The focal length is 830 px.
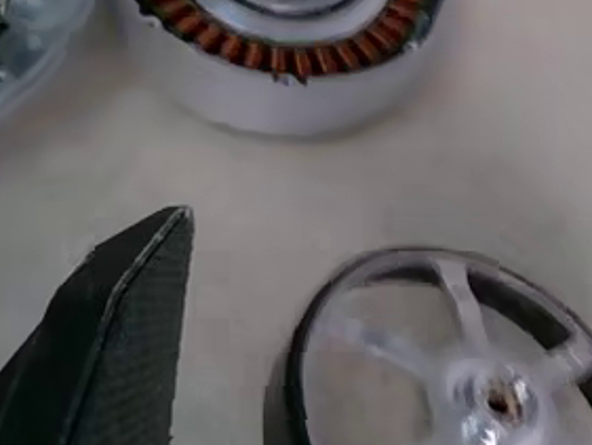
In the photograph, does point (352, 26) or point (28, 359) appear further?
point (352, 26)

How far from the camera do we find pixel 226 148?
19.7 centimetres

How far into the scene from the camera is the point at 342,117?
197 millimetres

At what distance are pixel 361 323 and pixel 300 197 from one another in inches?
1.40

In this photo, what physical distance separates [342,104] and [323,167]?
1.6 centimetres

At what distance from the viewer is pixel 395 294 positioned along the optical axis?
178 mm

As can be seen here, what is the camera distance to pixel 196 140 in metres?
0.20

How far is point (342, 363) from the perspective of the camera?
168mm

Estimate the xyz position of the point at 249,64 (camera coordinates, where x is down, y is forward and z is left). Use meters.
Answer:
(-0.035, 0.184, 0.010)

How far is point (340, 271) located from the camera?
0.18 m

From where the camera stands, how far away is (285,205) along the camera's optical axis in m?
0.19

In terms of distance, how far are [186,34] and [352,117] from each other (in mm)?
44

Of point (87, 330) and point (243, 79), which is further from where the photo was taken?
point (243, 79)

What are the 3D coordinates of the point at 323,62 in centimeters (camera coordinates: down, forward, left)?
(-3.7, 18.9, -0.6)

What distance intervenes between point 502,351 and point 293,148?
0.07 metres

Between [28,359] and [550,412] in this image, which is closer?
[28,359]

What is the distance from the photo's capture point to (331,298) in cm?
17.3

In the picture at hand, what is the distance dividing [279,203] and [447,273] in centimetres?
4.1

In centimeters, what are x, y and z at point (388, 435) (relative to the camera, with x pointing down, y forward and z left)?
(4.0, 16.2, -1.8)

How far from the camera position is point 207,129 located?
0.20 m
